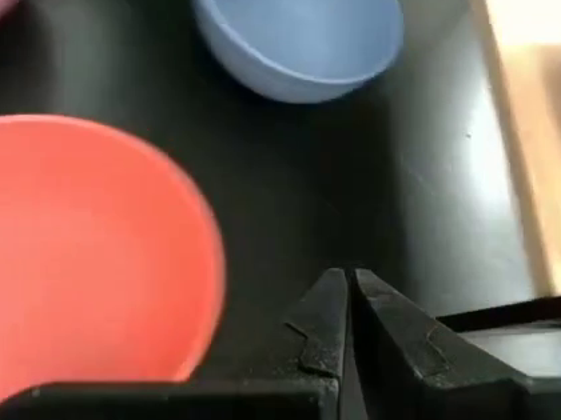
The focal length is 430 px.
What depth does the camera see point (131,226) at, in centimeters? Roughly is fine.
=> Estimated at 24 centimeters.
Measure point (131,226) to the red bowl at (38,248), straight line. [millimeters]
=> About 49 millimeters, straight-line.
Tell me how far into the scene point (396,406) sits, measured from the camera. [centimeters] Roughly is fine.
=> I'd say 7 centimeters.
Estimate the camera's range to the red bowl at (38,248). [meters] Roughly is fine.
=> About 0.24 meters.
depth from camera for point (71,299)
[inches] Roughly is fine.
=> Somewhere near 9 inches.
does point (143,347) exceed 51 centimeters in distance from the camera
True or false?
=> false
